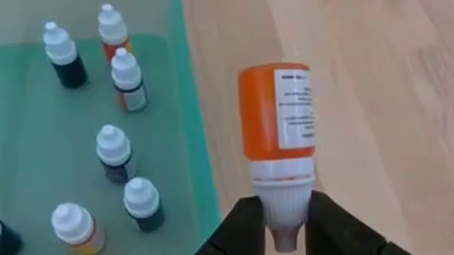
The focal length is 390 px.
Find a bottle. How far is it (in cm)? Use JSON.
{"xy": [273, 84], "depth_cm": 9.2}
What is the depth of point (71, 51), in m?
0.25
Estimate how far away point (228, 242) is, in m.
0.07
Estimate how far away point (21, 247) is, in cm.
20.8
